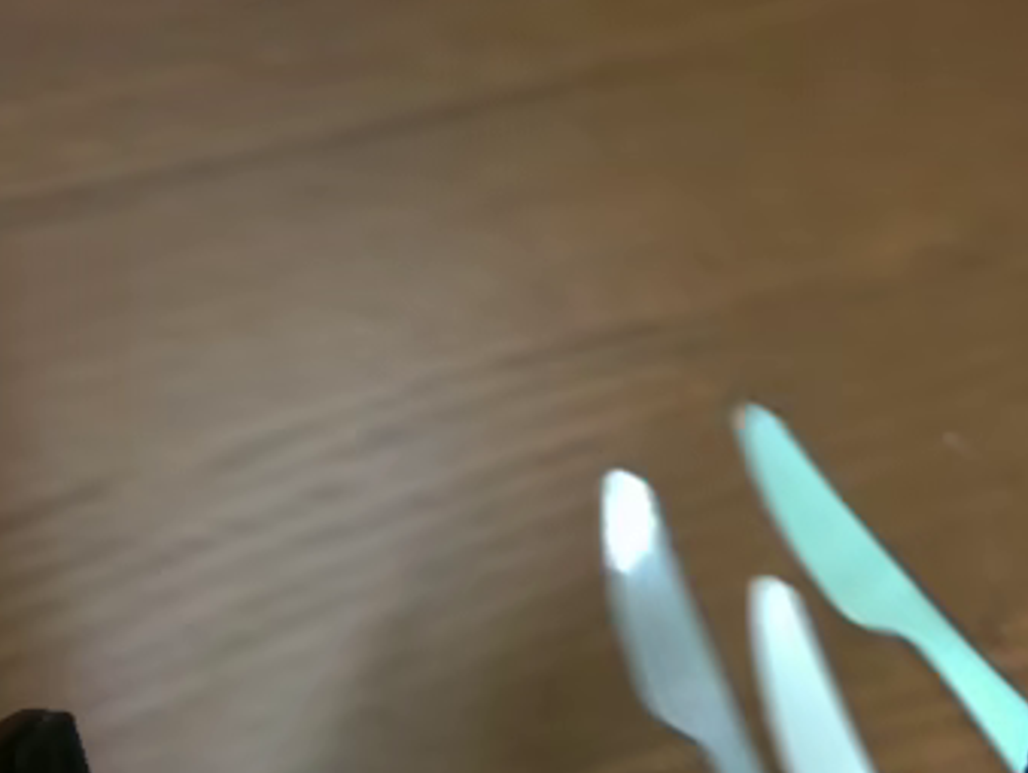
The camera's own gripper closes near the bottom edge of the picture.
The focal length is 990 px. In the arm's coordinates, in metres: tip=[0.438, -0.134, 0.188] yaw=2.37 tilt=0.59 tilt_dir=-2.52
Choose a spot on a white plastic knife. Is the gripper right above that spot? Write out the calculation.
White plastic knife: at (825, 759)
Where the gripper would land: (464, 611)
Offset right in the image ≈ 0.107 m
Offset up in the image ≈ -0.042 m
Image right, in the arm's axes = (cos(yaw), sin(yaw)) = (cos(2.37), sin(2.37)) = (-0.717, 0.697)
Image up, in the arm's axes = (-sin(yaw), cos(yaw)) = (-0.697, -0.717)
Move = offset right × image right + offset up × image up = 0.107 × (-0.717, 0.697) + (-0.042) × (-0.697, -0.717) = (-0.047, 0.105) m
Goal = tip + move = (0.438, -0.134) + (-0.047, 0.105) = (0.391, -0.029) m
Distance to move = √((-0.047)² + 0.105²) = 0.115 m
Lined up (within 0.02 m)? 0.115 ≥ 0.02, so no
